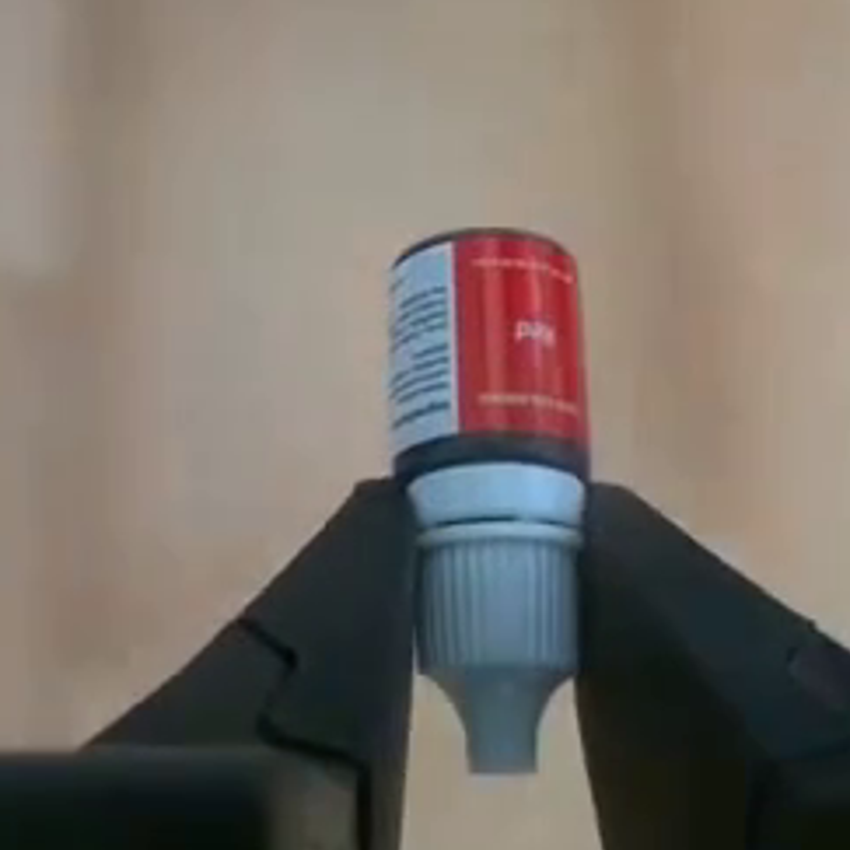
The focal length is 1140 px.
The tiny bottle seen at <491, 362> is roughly 1.5 centimetres across.
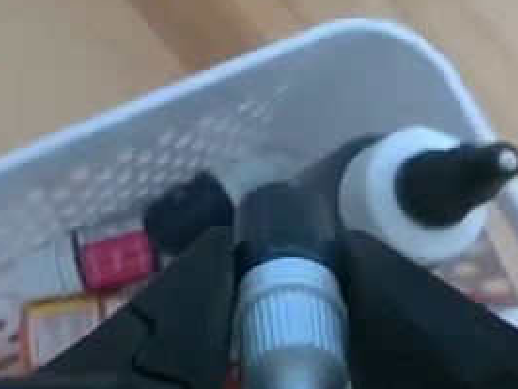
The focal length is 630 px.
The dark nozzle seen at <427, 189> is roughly 1.2 centimetres across.
